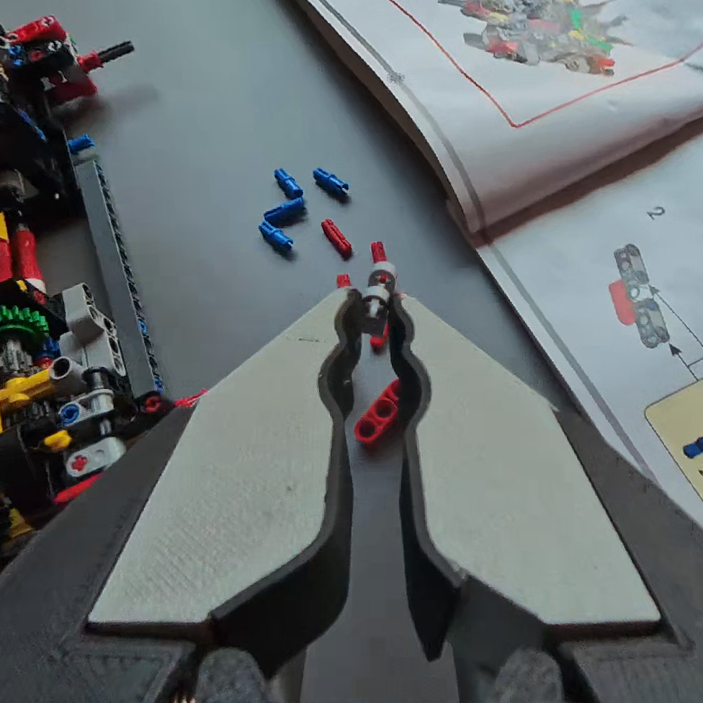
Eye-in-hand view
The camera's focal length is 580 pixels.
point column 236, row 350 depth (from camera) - 19.3cm.
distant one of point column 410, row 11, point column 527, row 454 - Point column 410, row 11.
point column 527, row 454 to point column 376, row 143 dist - 16.3cm.
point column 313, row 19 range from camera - 24.1cm.
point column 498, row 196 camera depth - 18.4cm.
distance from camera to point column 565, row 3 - 21.5cm.
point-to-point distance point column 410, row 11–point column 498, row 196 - 9.1cm.
